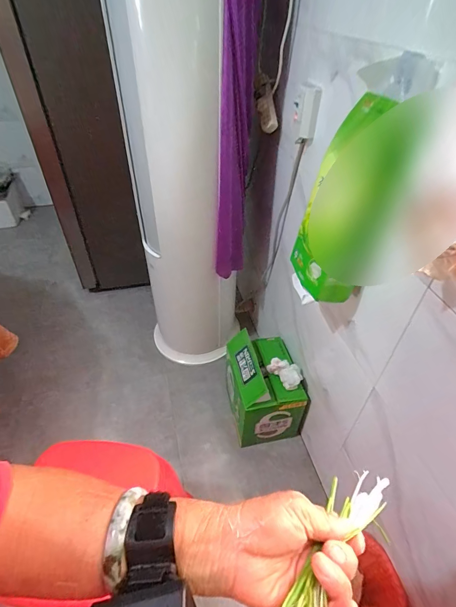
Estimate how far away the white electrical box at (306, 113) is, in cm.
83.6
